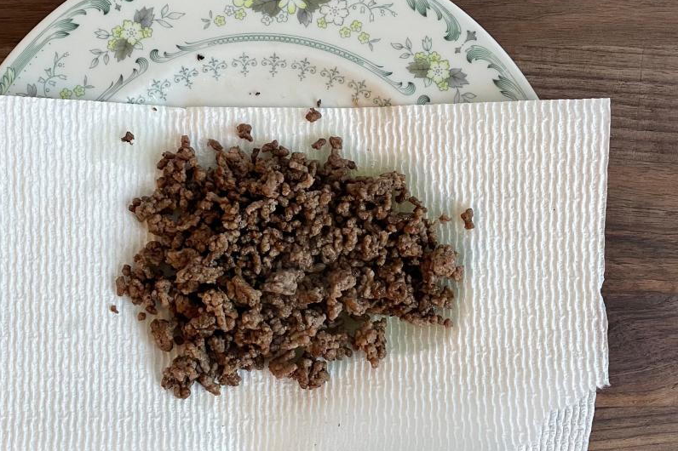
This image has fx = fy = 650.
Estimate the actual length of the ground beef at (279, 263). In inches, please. 5.3
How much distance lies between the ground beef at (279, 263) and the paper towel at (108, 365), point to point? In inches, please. 3.3
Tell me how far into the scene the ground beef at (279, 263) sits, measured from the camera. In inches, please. 10.4
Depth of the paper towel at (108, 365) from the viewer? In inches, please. 10.8
